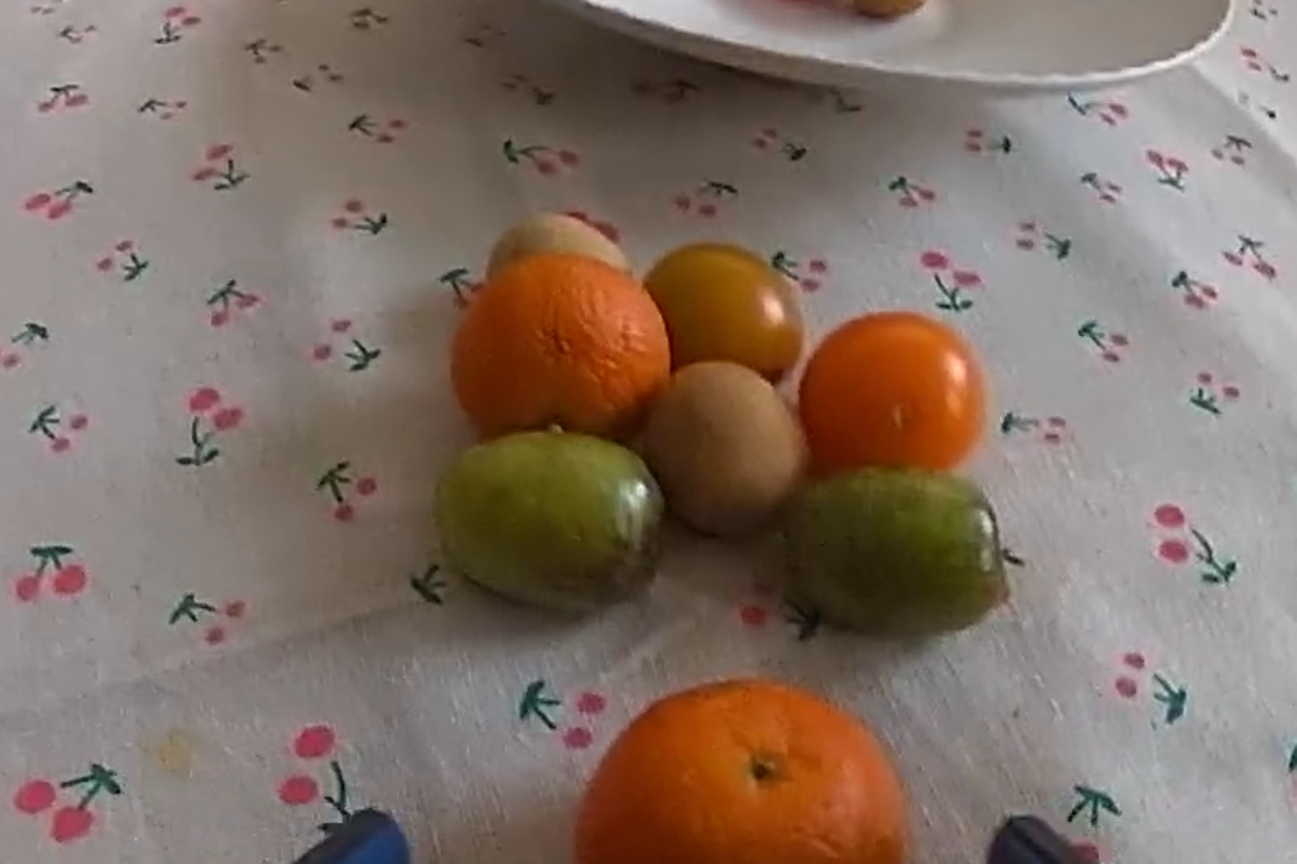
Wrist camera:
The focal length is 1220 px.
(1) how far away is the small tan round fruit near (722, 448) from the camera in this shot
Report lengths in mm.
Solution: 195
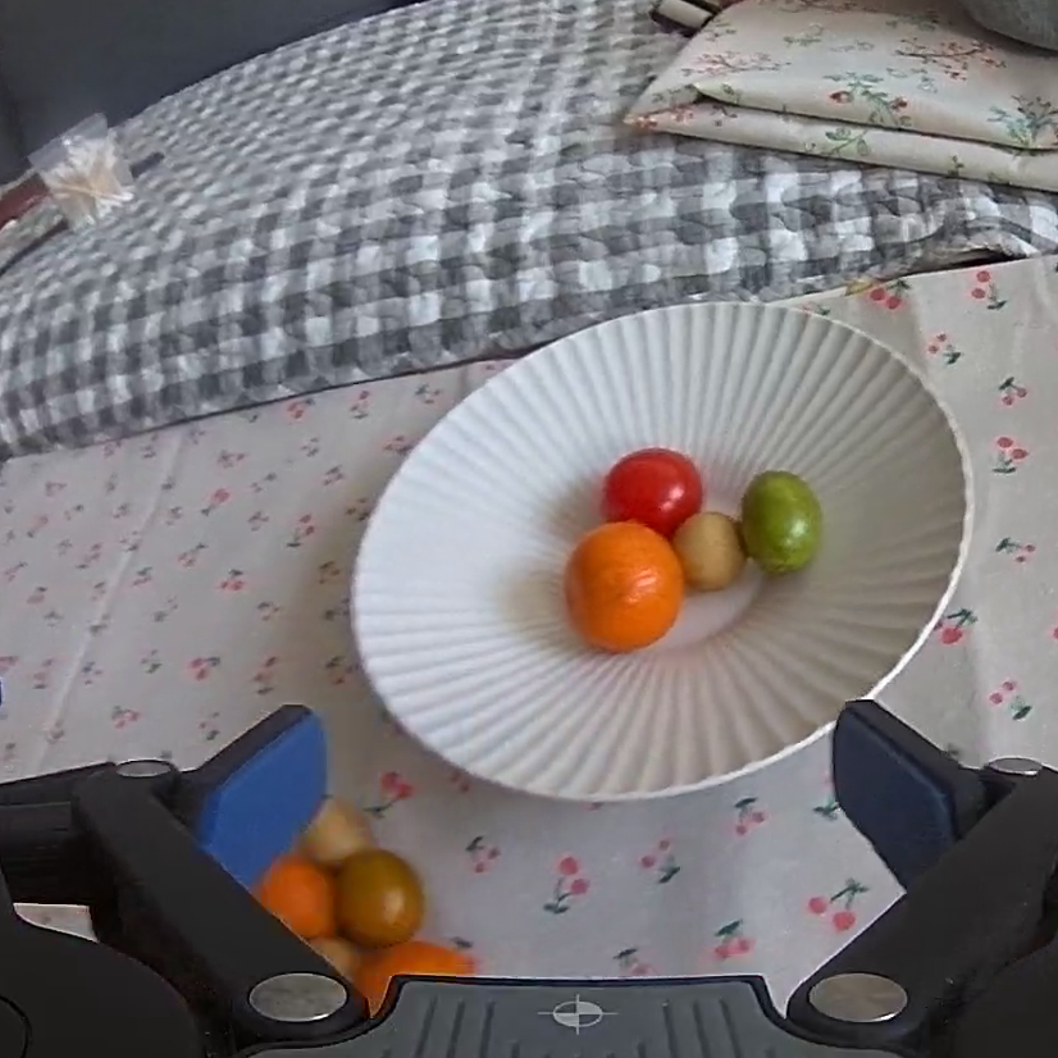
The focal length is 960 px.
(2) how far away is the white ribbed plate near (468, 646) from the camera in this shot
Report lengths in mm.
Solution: 329
